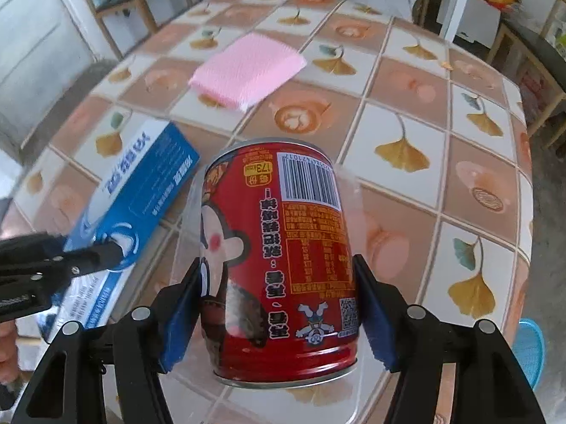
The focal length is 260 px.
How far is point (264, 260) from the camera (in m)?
0.08
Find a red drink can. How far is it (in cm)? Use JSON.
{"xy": [280, 257], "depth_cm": 7.9}
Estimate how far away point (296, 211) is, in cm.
8.7
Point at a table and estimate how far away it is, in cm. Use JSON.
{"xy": [407, 95], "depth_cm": 24.8}
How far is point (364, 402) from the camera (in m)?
0.13
